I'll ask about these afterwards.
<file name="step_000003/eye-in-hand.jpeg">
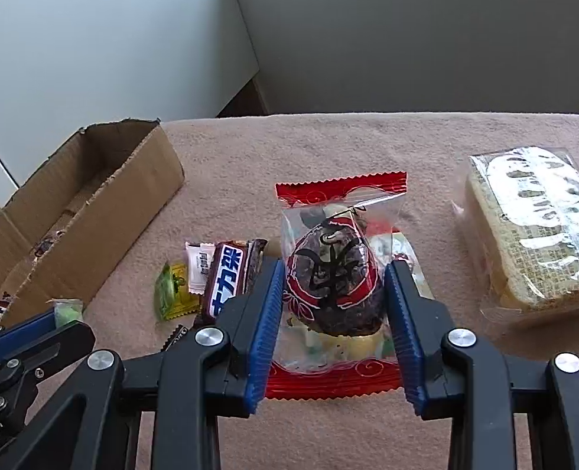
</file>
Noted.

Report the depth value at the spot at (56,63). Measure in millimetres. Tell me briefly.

It's about 384 mm away.

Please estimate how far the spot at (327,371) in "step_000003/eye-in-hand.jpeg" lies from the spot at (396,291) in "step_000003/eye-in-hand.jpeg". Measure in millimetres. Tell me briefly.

Estimated: 34 mm.

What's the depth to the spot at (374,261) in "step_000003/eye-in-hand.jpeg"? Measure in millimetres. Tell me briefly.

Depth: 117 mm.

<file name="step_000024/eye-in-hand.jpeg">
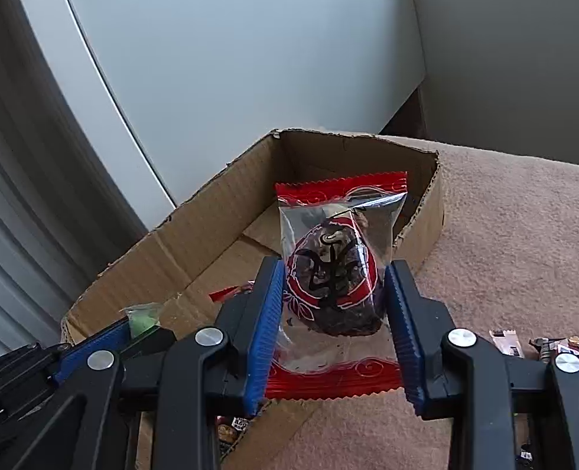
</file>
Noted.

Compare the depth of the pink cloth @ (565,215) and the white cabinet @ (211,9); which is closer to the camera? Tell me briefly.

the pink cloth

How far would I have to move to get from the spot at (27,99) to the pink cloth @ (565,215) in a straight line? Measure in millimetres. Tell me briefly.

~518 mm

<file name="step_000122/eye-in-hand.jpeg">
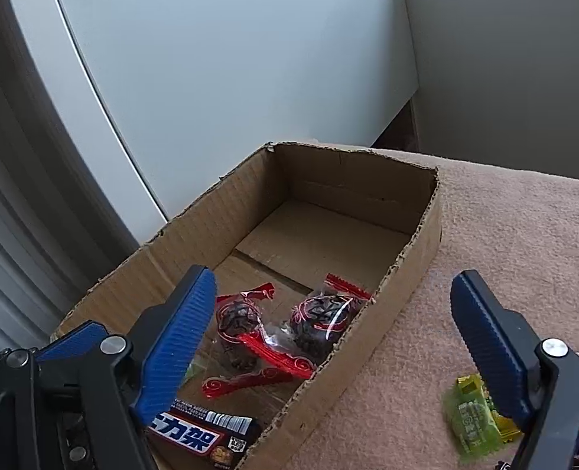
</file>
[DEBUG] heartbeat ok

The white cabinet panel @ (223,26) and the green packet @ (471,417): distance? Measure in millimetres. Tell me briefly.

Roughly 389 mm.

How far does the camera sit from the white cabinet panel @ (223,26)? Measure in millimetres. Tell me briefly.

Somewhere near 326 mm.

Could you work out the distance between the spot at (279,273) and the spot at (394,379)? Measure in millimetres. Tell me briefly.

They're about 122 mm apart.

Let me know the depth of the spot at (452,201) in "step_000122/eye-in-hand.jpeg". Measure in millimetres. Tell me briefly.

It's roughly 283 mm from the lens.

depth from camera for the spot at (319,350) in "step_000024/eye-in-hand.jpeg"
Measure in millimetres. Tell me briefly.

Roughly 113 mm from the viewpoint.

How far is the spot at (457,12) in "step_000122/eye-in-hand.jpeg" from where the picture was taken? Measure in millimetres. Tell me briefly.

Maybe 542 mm.

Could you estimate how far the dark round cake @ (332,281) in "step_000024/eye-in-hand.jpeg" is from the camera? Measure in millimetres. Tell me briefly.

113 mm.

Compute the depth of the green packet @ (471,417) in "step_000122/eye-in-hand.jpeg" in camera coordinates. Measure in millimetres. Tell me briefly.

Its depth is about 157 mm.

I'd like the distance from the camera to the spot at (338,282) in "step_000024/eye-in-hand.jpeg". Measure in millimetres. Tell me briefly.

Around 112 mm.

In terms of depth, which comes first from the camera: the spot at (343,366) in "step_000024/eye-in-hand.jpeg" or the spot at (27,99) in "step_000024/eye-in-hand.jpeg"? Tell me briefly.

The spot at (343,366) in "step_000024/eye-in-hand.jpeg" is nearer the lens.

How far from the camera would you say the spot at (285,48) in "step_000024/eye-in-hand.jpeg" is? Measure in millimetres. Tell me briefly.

Close to 399 mm.

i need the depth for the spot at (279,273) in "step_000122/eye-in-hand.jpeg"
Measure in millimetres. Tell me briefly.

282 mm or so.

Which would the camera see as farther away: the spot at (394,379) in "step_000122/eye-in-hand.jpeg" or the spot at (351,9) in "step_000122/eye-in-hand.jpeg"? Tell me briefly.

The spot at (351,9) in "step_000122/eye-in-hand.jpeg" is further.

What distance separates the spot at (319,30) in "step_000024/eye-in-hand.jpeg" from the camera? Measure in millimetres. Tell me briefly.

That's 432 mm.

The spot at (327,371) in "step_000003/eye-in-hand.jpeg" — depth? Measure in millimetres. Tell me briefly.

Looks like 111 mm.

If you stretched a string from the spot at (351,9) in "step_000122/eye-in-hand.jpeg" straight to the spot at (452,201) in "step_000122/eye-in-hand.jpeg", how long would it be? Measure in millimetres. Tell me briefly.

Close to 373 mm.

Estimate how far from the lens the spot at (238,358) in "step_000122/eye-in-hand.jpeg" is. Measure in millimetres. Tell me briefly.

It's 221 mm away.

